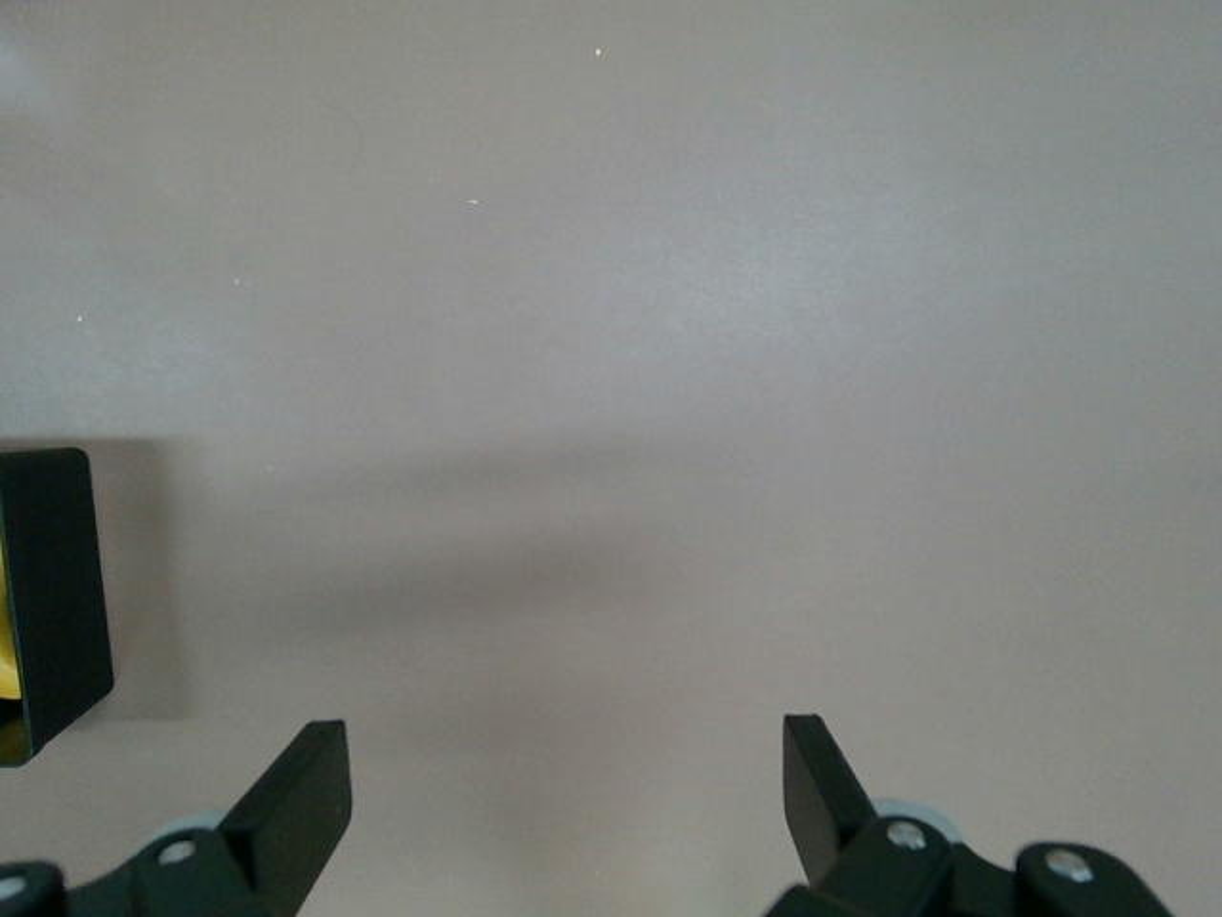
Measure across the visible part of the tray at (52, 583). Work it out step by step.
Real size: about 23.3 cm
Edges: (57, 447), (57, 736)
Apparent size = 736 - 447 = 289 px
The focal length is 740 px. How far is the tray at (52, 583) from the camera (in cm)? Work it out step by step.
Depth = focal length * real size / apparent size = 740 * 23.3 / 289 = 59.7 cm
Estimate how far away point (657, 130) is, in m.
0.571
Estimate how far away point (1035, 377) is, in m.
0.585
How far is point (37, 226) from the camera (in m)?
0.601
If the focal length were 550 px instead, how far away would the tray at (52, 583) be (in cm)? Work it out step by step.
Depth = focal length * real size / apparent size = 550 * 23.3 / 289 = 44.3 cm
